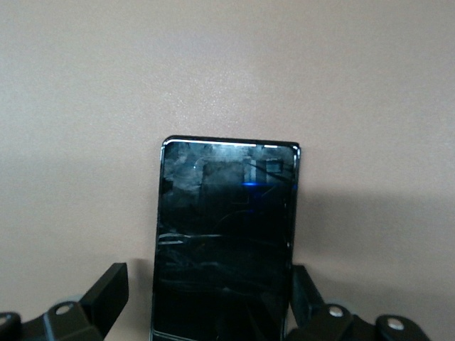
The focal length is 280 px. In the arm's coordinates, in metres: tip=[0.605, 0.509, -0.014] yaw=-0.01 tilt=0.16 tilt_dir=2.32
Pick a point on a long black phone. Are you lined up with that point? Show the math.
Long black phone: pixel (225, 239)
Spot straight below the gripper: (211, 271)
Offset right in the picture ≈ 0.012 m
Offset up in the picture ≈ 0.026 m
Picture right, in the arm's axes = (cos(yaw), sin(yaw)) = (cos(-0.01), sin(-0.01)) = (1.000, -0.010)
Picture up, in the arm's axes = (-sin(yaw), cos(yaw)) = (0.010, 1.000)
Move = offset right × picture right + offset up × picture up = 0.012 × (1.000, -0.010) + 0.026 × (0.010, 1.000) = (0.012, 0.026) m
Goal = tip + move = (0.605, 0.509) + (0.012, 0.026) = (0.617, 0.535) m
Length of the move = √(0.012² + 0.026²) = 0.029 m
Lined up (within 0.02 m)? 0.029 ≥ 0.02, so no
